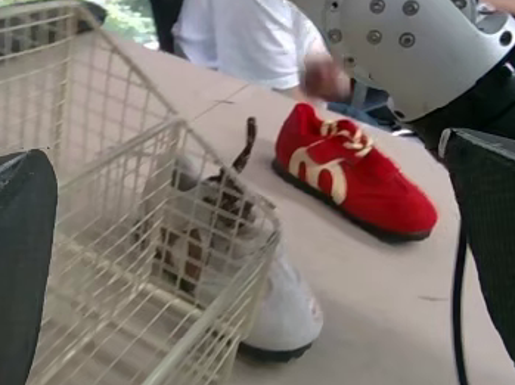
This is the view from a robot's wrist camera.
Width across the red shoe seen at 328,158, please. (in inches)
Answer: Around 2.6 inches, I'd say.
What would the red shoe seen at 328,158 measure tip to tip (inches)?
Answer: Somewhere around 6.1 inches.
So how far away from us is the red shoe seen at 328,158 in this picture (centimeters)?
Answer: The camera is 51.8 centimeters from the red shoe seen at 328,158.
